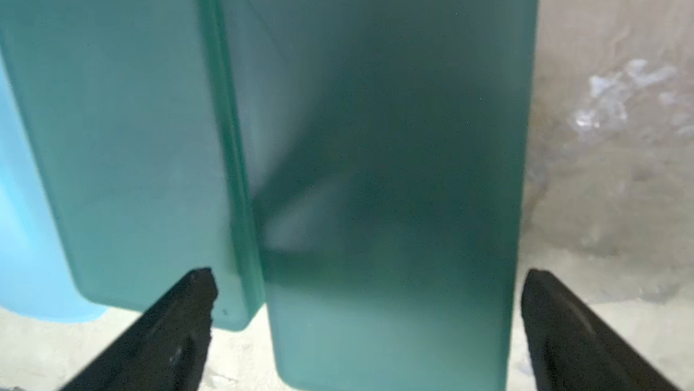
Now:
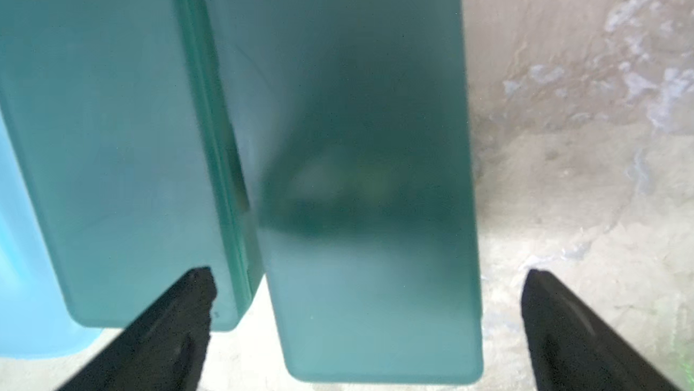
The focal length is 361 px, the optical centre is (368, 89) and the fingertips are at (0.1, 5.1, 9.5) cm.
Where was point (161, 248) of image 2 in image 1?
[169, 233]
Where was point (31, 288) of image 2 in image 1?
[40, 254]
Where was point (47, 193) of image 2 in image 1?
[52, 159]
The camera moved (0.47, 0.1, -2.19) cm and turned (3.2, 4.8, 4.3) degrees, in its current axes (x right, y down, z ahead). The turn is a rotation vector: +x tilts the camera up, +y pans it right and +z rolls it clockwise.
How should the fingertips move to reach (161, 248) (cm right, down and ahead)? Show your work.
Same point in image 1: (169, 233)
Lens distortion: small
With the camera's turn undone = (169, 233) rotated by (-3.2, -4.8, -4.3) degrees = (135, 282)
Disparity in y = 282 − 248 = 34 px
Pixels from centre = 282 − 89 = 193 px
Depth = (focal length × move down − pixels from centre × move ahead) ÷ disparity = (361 × 0.1 − 193 × (-2.19)) ÷ 34 = (36.1 − (-422.67)) ÷ 34 = 458.77 ÷ 34 = 13.5 cm
Right of the camera ≈ -7.7 cm
Down from the camera ≈ 5.5 cm
From the fingertips = (right, down, depth) − fingertips = (-7.7, 5.5, 13.5) − (0.1, 5.1, 9.5) = (-7.8, 0.4, 4.0) cm
Between the fingers? no
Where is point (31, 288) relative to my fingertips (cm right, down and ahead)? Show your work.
Same point in image 1: (40, 254)
Lens distortion: small
With the camera's turn undone = (40, 254) rotated by (-3.2, -4.8, -4.3) degrees = (-16, 323)
Disparity in x = -16 − 31 = -47 px
Pixels from centre = -16 − 368 = -384 px
Depth = (focal length × move right − pixels from centre × move ahead) ÷ disparity = (361 × 0.47 − (-384) × (-2.19)) ÷ (-47) = (169.67 − 840.96) ÷ (-47) = -671.29 ÷ (-47) = 14.3 cm
Right of the camera ≈ -13.4 cm
Down from the camera ≈ 7.4 cm
From the fingertips = (right, down, depth) − fingertips = (-13.4, 7.4, 14.3) − (0.1, 5.1, 9.5) = (-13.5, 2.3, 4.8) cm
Between the fingers? no
